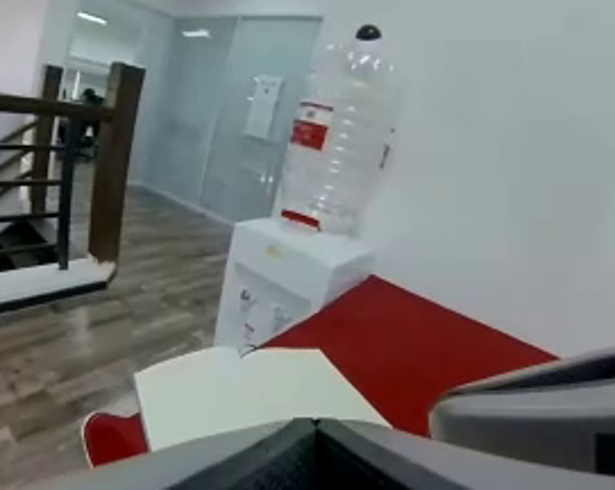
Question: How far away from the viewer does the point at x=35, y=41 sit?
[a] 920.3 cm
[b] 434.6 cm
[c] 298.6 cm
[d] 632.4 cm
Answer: [c] 298.6 cm

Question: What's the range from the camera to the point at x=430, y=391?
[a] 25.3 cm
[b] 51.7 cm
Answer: [b] 51.7 cm

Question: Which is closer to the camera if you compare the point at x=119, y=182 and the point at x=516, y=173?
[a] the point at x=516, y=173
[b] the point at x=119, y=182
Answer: [a] the point at x=516, y=173

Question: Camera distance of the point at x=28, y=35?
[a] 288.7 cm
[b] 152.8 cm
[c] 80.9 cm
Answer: [a] 288.7 cm

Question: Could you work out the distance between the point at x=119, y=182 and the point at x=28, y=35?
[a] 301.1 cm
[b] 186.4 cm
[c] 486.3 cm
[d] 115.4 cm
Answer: [a] 301.1 cm

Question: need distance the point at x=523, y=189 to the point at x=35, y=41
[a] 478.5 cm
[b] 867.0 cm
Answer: [a] 478.5 cm

